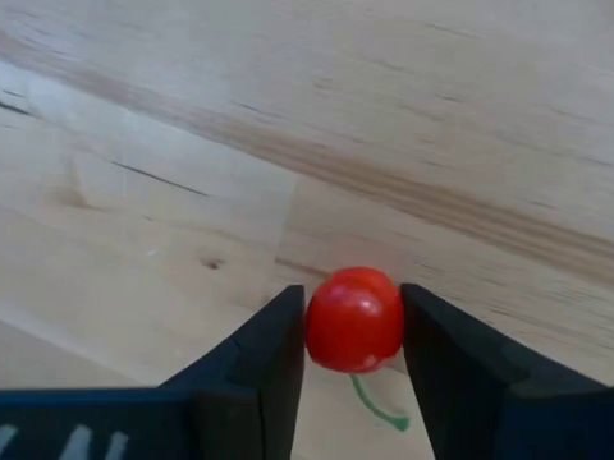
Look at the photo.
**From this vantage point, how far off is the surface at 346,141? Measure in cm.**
10 cm

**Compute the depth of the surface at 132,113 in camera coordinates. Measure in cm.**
11 cm

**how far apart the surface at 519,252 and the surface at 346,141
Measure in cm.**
5 cm

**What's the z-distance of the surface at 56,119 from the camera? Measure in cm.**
12 cm

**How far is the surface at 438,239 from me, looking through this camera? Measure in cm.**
10 cm

